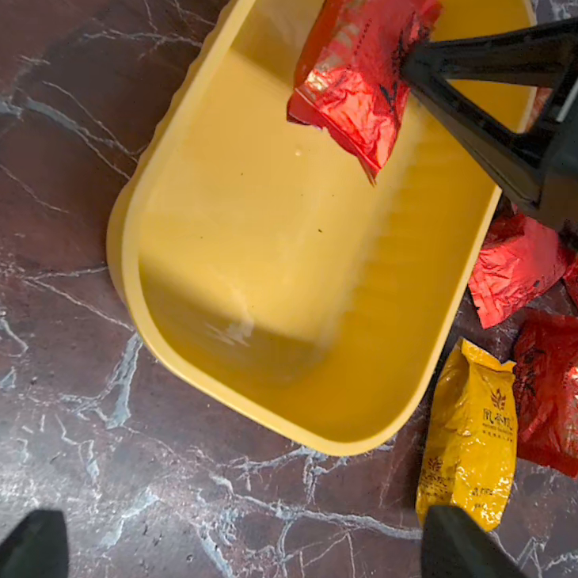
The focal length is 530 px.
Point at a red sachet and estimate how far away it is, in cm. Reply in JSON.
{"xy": [379, 13], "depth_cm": 22.8}
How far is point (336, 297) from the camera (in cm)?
30.0
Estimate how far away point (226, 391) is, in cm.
19.6
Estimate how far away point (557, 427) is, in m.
0.348
